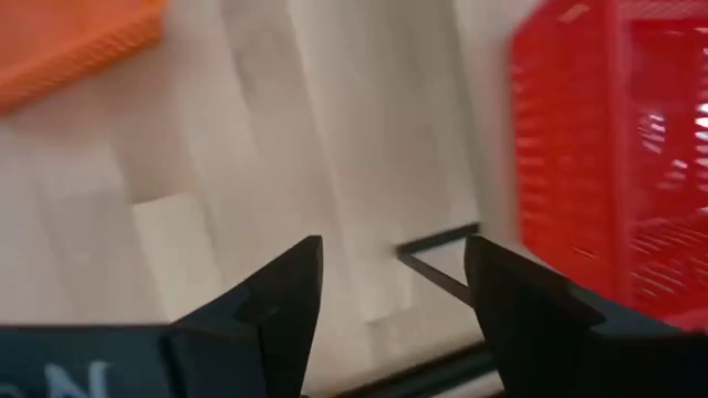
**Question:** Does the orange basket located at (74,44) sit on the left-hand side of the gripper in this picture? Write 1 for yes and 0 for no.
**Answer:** 1

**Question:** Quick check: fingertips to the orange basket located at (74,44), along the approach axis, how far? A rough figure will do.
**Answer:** Estimated 5 in.

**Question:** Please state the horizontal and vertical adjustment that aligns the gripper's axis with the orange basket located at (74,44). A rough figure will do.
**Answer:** Go 6 in left and 3 in up.

